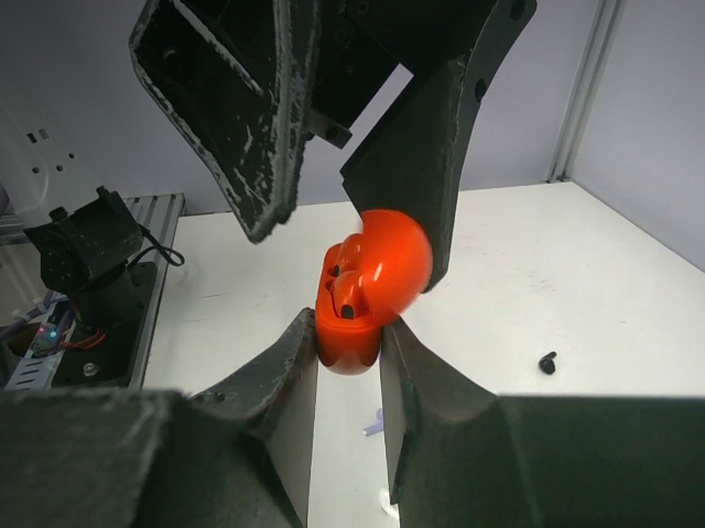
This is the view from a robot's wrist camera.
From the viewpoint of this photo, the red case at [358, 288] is 0.12m away.
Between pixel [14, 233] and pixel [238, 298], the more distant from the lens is pixel [14, 233].
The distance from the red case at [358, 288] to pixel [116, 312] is 0.43m.
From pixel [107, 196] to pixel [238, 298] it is 0.18m.
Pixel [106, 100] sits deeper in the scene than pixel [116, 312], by 0.17m.
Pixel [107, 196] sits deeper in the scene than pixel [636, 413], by 0.38m.
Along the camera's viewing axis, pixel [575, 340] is 0.46m out.
